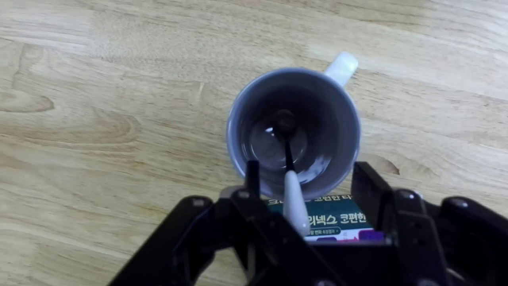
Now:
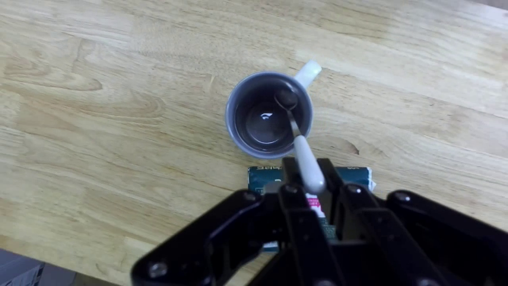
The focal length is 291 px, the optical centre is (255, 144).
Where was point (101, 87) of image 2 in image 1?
[52, 106]
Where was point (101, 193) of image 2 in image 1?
[57, 249]
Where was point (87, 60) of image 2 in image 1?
[32, 72]
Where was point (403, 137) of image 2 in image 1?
[454, 149]
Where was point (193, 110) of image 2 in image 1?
[178, 130]
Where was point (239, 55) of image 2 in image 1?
[235, 55]
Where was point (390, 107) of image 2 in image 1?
[434, 111]
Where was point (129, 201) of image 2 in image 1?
[98, 257]
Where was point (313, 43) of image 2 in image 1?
[329, 34]
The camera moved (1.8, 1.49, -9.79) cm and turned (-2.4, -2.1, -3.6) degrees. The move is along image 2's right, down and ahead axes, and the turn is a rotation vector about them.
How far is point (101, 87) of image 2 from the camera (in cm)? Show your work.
Same point in image 1: (52, 106)
Lens distortion: small
Corrected for the turn = (52, 106) rotated by (2.4, 2.1, 3.6) degrees = (69, 82)
Disparity in x = 69 - 101 = -32 px
Pixels from centre = 69 - 255 = -186 px
Depth = (focal length × move right - pixels from centre × move ahead) / disparity = (291 × 1.8 - (-186) × (-9.79)) / (-32) = (523.8 - 1820.94) / (-32) = -1297.14 / (-32) = 40.5 cm
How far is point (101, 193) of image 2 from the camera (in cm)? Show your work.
Same point in image 1: (57, 249)
Lens distortion: small
Corrected for the turn = (57, 249) rotated by (2.4, 2.1, 3.6) degrees = (69, 221)
Disparity in x = 69 - 101 = -32 px
Pixels from centre = 69 - 255 = -186 px
Depth = (focal length × move right - pixels from centre × move ahead) / disparity = (291 × 1.8 - (-186) × (-9.79)) / (-32) = (523.8 - 1820.94) / (-32) = -1297.14 / (-32) = 40.5 cm
